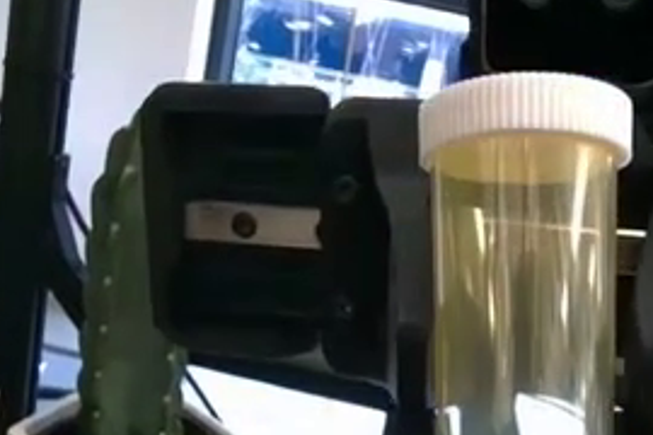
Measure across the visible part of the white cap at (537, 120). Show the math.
True size ~ 2.7 cm
Endpoints: (419, 120), (632, 120)
Apparent size = 632 - 419 = 213 px
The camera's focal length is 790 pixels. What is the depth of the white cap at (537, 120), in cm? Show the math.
Depth = focal length * true size / apparent size = 790 * 2.7 / 213 = 10.0 cm
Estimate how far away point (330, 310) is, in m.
0.182
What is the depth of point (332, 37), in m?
3.554
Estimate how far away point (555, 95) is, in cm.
9.3
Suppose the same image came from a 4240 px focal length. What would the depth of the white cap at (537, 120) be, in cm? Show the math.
Depth = focal length * true size / apparent size = 4240 * 2.7 / 213 = 53.7 cm
